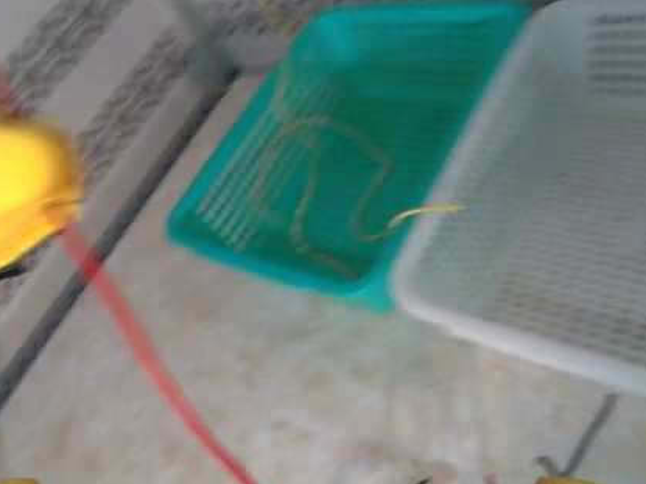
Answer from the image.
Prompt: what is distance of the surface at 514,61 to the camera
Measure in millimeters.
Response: In camera coordinates, the surface at 514,61 has a depth of 566 millimeters.

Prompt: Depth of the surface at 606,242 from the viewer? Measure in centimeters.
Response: The surface at 606,242 sits 53.4 centimeters from the camera.

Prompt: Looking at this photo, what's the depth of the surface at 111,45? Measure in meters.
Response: Measured from the camera, the surface at 111,45 is 0.837 meters away.

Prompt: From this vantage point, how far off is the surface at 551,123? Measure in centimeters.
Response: The estimated depth of the surface at 551,123 from the camera is 60.8 centimeters.

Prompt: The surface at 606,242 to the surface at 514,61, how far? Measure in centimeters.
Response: In the real scene, the surface at 606,242 and the surface at 514,61 are separated by 17.8 centimeters, point to point.

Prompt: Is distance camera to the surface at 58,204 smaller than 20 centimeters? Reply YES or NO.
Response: YES

